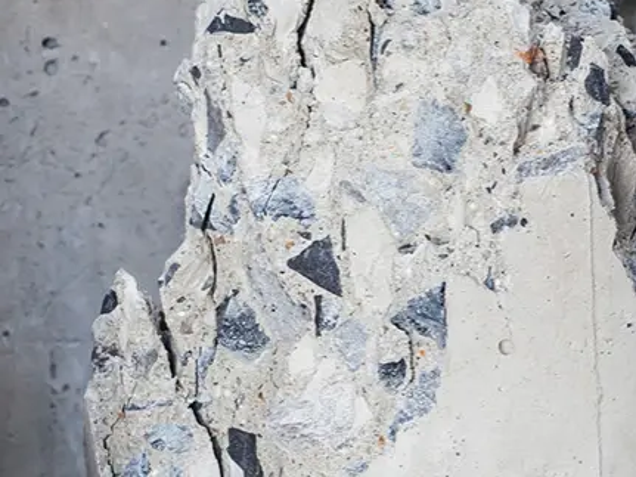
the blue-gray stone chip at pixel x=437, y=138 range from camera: 635 millimetres.
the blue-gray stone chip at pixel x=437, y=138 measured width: 14 millimetres.
